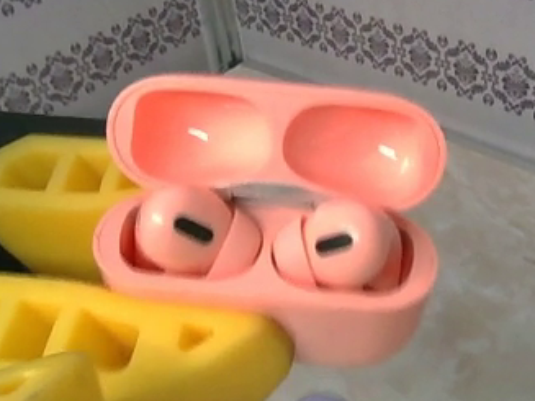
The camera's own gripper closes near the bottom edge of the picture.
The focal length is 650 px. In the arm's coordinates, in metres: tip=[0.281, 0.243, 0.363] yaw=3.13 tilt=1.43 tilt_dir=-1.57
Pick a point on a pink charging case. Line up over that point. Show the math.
Pink charging case: pixel (354, 310)
Spot straight below the gripper: below the picture
Offset right in the picture ≈ 0.004 m
Offset up in the picture ≈ 0.016 m
Picture right, in the arm's axes = (cos(yaw), sin(yaw)) = (cos(3.13), sin(3.13)) = (-1.000, 0.012)
Picture up, in the arm's axes = (-sin(yaw), cos(yaw)) = (-0.012, -1.000)
Move = offset right × picture right + offset up × picture up = 0.004 × (-1.000, 0.012) + 0.016 × (-0.012, -1.000) = (-0.004, -0.016) m
Goal = tip + move = (0.281, 0.243) + (-0.004, -0.016) = (0.277, 0.227) m
Length of the move = √((-0.004)² + (-0.016)²) = 0.016 m
Lined up before the move (within 0.02 m)? 0.016 < 0.02, so yes
